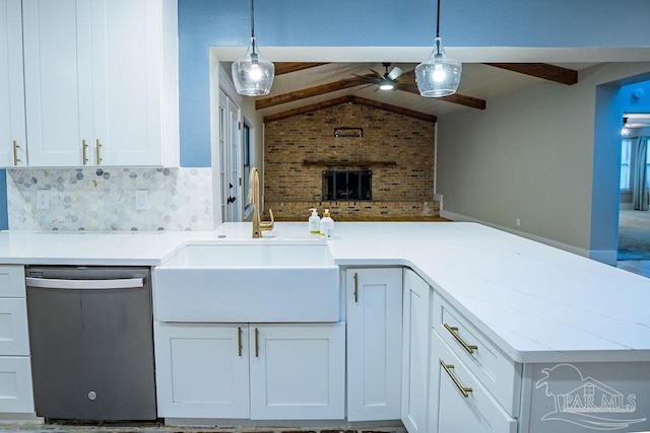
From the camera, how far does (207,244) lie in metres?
2.29

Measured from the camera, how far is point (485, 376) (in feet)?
3.57

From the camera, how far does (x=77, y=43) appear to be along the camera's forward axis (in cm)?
220

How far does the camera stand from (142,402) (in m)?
1.90

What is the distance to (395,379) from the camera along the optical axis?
1.88 meters

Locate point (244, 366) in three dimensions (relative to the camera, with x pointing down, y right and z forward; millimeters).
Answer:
(651, -350, 1858)

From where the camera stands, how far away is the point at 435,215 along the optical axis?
34.8ft

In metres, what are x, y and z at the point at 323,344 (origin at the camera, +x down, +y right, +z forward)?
(0.55, -0.01, 1.85)

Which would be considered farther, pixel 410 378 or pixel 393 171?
pixel 393 171

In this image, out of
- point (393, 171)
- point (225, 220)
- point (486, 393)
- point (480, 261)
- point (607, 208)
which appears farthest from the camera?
point (393, 171)

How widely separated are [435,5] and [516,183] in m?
5.35

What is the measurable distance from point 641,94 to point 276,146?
7.30m

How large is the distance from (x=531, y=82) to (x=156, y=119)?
6053mm

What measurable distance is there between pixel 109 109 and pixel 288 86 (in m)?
5.65

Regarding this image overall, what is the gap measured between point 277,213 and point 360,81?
453 centimetres

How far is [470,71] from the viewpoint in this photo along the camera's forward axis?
655 cm

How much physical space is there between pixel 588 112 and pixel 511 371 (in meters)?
5.69

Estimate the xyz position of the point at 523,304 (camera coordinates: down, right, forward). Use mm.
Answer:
(248, 558, 1206)

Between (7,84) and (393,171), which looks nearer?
(7,84)

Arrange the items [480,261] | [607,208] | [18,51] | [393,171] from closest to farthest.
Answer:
[480,261] → [18,51] → [607,208] → [393,171]

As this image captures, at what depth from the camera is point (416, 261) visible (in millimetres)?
1747

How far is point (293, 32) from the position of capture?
249 cm

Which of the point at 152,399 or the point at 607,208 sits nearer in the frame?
the point at 152,399
